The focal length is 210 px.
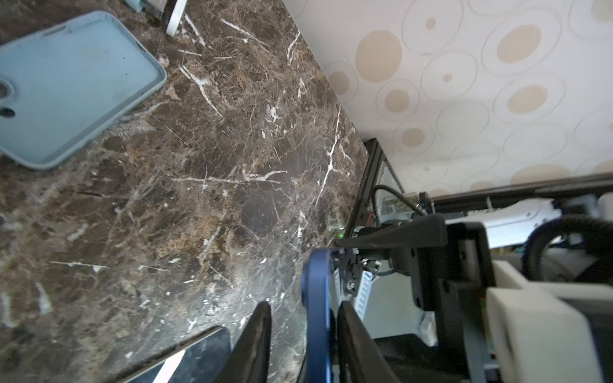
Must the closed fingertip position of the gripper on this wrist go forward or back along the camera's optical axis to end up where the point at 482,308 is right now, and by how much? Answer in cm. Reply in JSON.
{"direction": "forward", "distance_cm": 4.1}

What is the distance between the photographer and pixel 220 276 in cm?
26.0

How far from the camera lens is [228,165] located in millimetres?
291

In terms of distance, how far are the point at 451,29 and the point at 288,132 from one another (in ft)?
1.23

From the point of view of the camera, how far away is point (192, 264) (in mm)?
241

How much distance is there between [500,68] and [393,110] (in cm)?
21.1

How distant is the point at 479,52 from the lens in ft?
1.39

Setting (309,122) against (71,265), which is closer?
(71,265)

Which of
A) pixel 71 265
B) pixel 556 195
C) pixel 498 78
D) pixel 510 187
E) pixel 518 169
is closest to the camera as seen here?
pixel 71 265

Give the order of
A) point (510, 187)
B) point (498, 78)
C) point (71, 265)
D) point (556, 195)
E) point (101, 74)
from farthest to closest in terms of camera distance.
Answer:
point (510, 187)
point (498, 78)
point (556, 195)
point (101, 74)
point (71, 265)

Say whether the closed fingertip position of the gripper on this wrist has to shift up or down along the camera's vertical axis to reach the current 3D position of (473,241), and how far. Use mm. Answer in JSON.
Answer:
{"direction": "up", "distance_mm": 18}

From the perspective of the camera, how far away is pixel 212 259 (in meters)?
0.26

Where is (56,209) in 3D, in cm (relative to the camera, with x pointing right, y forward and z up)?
(-20.3, 17.6, -1.4)

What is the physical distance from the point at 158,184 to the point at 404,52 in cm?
52.9

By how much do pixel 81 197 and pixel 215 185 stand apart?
0.12 meters

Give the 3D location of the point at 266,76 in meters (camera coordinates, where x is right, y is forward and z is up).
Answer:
(-0.063, 0.365, 0.182)

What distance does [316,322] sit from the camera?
0.07m

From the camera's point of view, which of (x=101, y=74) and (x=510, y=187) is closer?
(x=101, y=74)

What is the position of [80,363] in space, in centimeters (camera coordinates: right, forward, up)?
(-17.9, 17.2, -12.9)

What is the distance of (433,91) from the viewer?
0.50 m

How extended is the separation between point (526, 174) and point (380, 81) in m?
0.44

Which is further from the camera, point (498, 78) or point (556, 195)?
point (498, 78)

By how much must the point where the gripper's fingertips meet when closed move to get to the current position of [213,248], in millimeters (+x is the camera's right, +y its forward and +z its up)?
(-108, 165, -14)

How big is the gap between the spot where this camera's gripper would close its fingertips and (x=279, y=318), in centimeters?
24.9

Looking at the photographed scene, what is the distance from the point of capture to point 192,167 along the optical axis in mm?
257

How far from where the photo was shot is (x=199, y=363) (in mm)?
226
